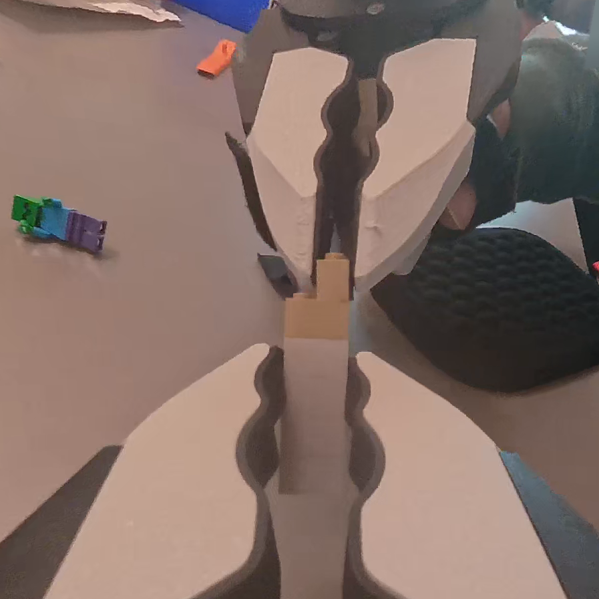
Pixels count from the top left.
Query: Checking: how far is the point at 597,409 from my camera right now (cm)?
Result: 30.5 centimetres
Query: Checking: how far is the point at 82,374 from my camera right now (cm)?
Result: 22.4 centimetres
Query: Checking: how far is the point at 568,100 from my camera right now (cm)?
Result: 30.2 centimetres
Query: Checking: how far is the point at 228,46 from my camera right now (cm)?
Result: 54.6 centimetres
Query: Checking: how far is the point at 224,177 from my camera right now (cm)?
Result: 38.5 centimetres
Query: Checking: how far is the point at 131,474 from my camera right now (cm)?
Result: 8.4 centimetres
